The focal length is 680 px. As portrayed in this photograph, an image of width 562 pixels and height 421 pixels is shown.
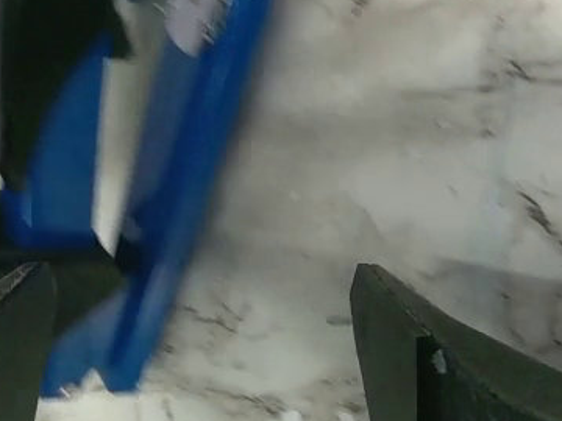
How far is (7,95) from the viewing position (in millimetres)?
145

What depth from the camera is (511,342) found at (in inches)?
6.07

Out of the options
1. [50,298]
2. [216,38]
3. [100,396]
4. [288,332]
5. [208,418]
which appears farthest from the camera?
[100,396]

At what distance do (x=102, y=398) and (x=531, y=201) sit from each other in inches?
7.25

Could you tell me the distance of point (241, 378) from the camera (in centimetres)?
21.0

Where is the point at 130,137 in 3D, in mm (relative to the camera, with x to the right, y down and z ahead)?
(-51, -25, 226)

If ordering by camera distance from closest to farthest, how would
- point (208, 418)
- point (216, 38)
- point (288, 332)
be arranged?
point (216, 38)
point (288, 332)
point (208, 418)

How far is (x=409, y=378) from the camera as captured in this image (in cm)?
10.8

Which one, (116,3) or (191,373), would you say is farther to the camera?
(191,373)

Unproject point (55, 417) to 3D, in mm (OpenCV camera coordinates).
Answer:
(-97, 89, 286)

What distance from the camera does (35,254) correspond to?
0.169 m

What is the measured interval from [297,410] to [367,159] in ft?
0.255

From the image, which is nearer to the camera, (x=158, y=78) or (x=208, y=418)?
(x=158, y=78)

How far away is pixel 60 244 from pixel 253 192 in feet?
0.184

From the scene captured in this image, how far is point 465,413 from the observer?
0.083m

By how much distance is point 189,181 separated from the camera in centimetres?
18.1

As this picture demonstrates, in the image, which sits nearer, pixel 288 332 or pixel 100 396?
pixel 288 332

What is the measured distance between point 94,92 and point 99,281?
5.6 centimetres

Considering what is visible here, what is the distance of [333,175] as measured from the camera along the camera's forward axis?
0.177 meters

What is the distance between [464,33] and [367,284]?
59mm

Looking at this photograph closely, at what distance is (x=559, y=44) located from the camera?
13.8cm

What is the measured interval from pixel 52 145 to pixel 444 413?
0.353 ft

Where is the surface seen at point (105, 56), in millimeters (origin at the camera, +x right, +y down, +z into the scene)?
(-40, -35, 150)
